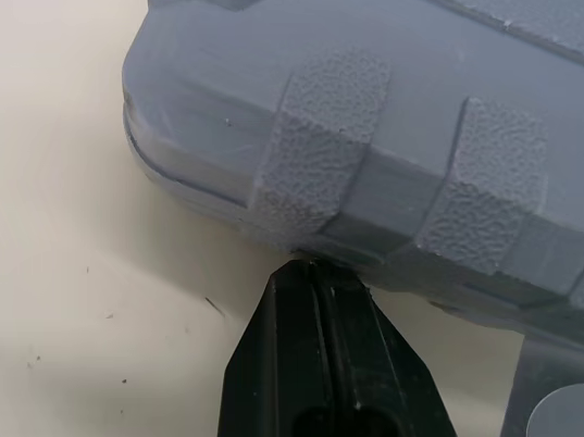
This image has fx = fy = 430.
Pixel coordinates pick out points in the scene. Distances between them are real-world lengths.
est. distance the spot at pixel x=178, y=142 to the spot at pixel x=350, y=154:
2.4 centimetres
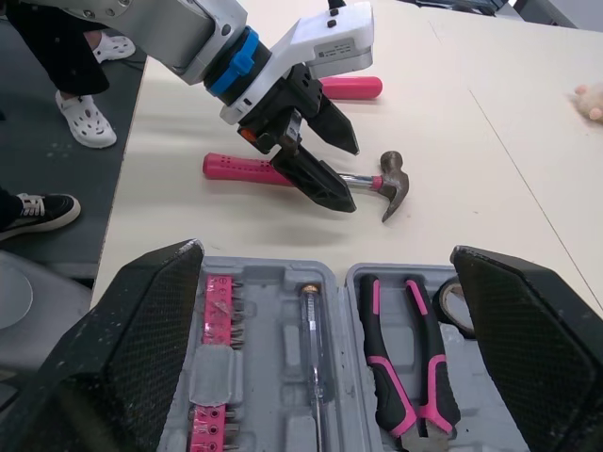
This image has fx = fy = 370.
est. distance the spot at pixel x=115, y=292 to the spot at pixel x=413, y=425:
19.6 centimetres
